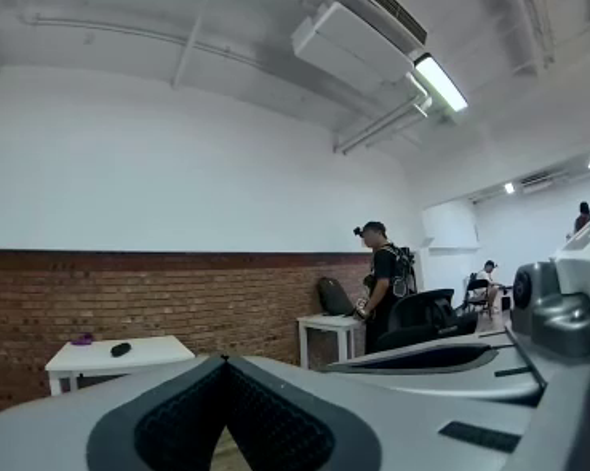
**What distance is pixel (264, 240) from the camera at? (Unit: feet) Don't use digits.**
seven feet

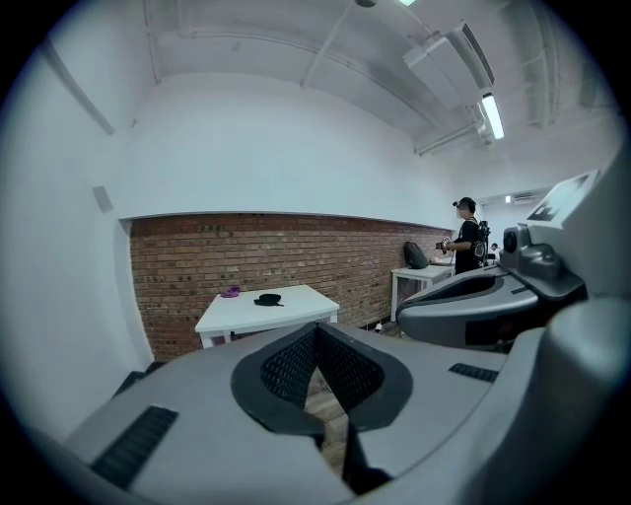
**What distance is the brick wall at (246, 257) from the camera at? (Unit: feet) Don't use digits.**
four feet

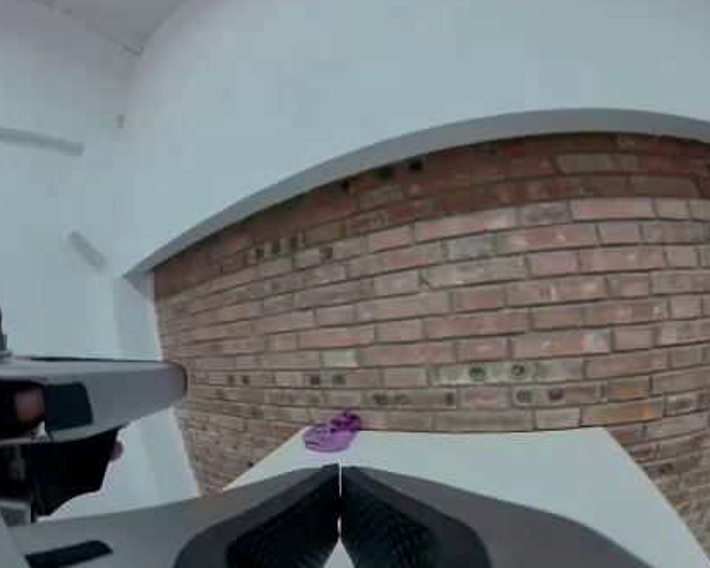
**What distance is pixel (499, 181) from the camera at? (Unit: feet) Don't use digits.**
two feet

